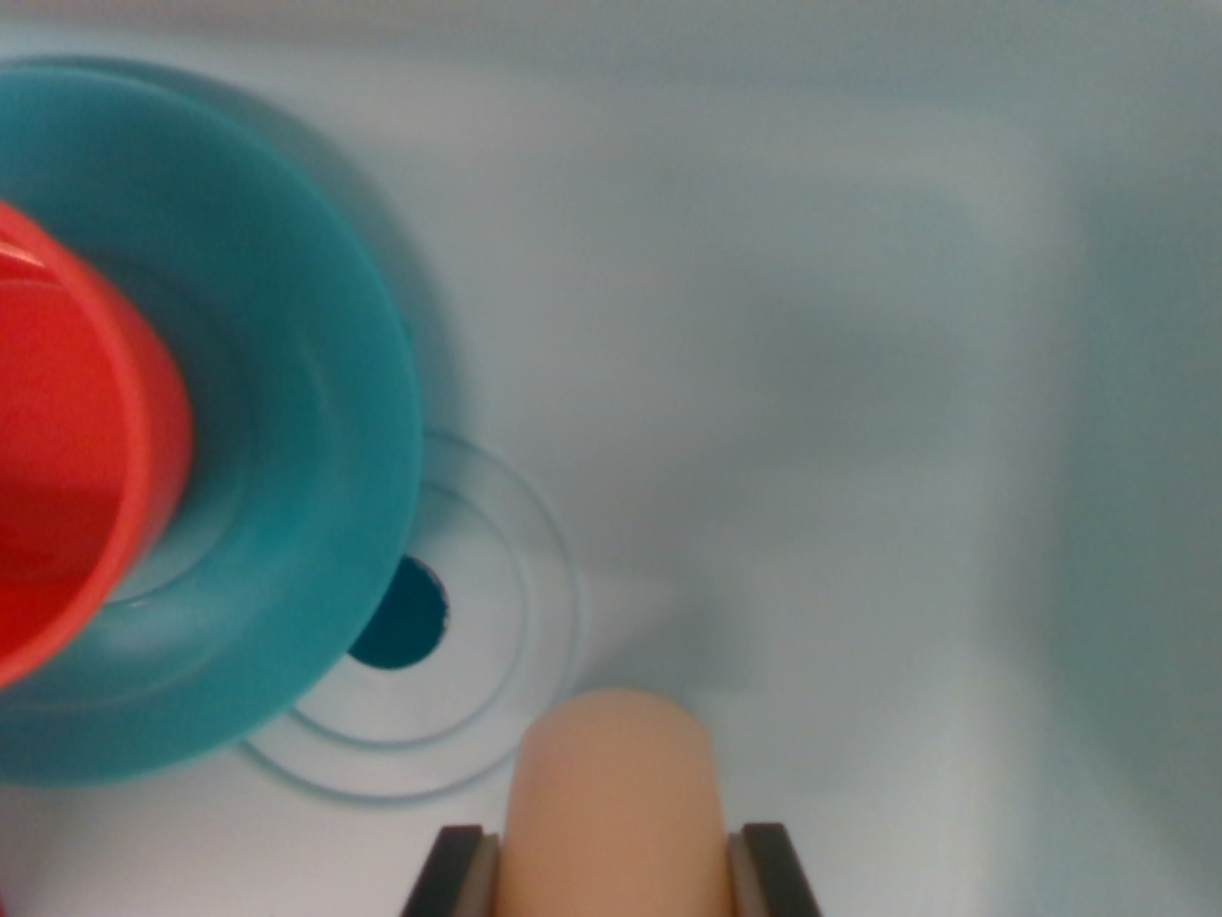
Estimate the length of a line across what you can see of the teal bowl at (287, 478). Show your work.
Actual size ~ 8.9 cm
Edges: (211, 109), (211, 749)
Size in the image = 749 - 109 = 640 px
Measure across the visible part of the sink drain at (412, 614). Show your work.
Actual size ~ 1.6 cm
Edges: (381, 669), (434, 576)
Size in the image = sqrt((434 - 381)**2 + (669 - 576)**2) = 107 px
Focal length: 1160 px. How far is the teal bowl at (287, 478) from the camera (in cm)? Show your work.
Depth = focal length * actual size / size in the image = 1160 * 8.9 / 640 = 16.1 cm
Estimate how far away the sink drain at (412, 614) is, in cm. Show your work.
Depth = focal length * actual size / size in the image = 1160 * 1.6 / 107 = 17.3 cm
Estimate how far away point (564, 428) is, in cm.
17.7
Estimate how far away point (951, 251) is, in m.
0.18
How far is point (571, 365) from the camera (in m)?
0.18
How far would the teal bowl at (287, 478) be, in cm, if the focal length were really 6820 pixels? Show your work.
Depth = focal length * actual size / size in the image = 6820 * 8.9 / 640 = 94.8 cm
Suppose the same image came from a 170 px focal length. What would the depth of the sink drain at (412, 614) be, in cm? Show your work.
Depth = focal length * actual size / size in the image = 170 * 1.6 / 107 = 2.5 cm
